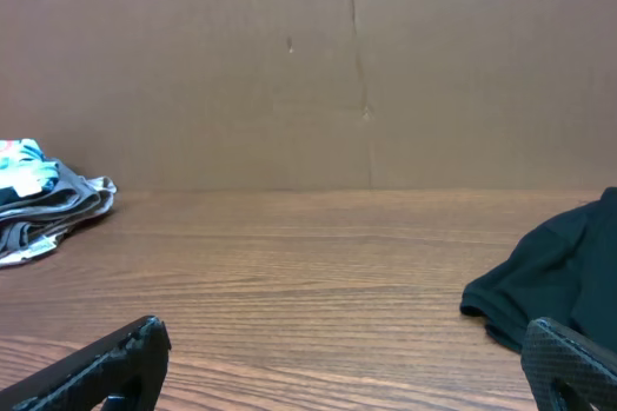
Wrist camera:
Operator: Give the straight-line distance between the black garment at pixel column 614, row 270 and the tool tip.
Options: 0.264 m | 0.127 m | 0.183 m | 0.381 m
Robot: 0.381 m
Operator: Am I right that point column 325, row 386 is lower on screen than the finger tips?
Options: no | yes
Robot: yes
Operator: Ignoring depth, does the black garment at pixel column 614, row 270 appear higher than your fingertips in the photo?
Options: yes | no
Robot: yes
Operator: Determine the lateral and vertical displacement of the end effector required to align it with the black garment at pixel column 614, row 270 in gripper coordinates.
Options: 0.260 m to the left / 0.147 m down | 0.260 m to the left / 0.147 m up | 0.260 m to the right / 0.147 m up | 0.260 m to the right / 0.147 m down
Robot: 0.260 m to the right / 0.147 m down
